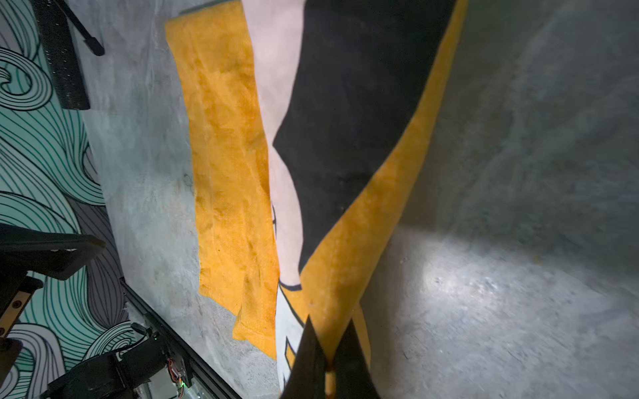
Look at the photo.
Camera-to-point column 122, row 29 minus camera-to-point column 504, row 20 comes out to 21 cm.
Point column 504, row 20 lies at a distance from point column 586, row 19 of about 2 cm.
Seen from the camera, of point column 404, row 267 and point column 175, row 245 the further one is point column 175, row 245.
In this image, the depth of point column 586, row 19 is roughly 8 cm.
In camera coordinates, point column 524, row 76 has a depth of 9 cm.
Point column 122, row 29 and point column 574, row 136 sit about 45 cm from each other.
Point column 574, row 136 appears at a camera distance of 8 cm.
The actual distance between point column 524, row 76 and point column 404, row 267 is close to 10 cm.
